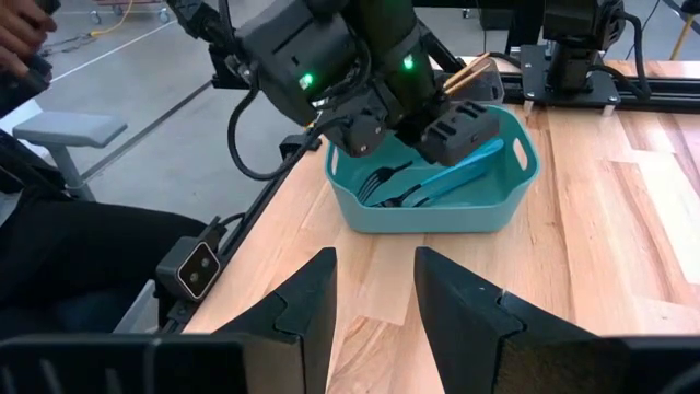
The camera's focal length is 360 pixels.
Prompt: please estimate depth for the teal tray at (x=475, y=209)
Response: ~338 mm.

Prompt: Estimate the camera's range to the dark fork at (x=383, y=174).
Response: ~454 mm.

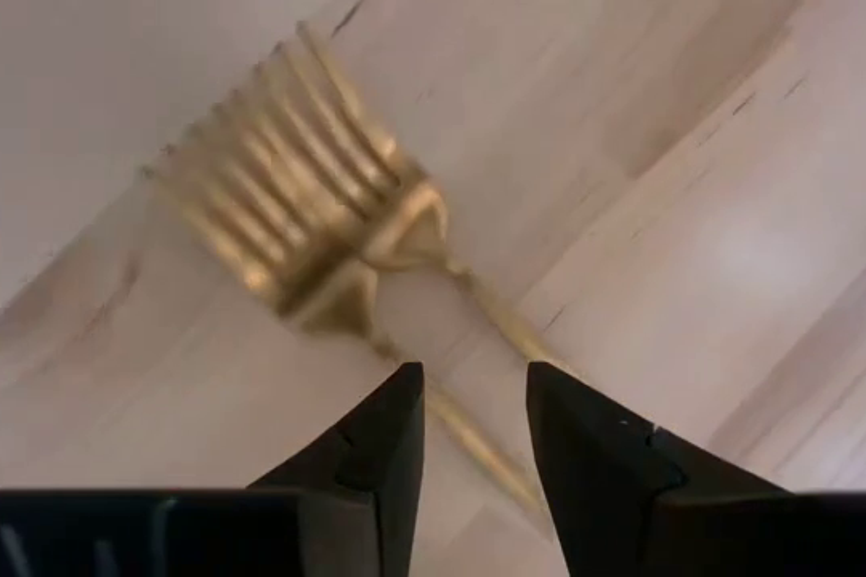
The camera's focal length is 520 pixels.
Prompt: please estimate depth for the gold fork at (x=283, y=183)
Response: ~123 mm.

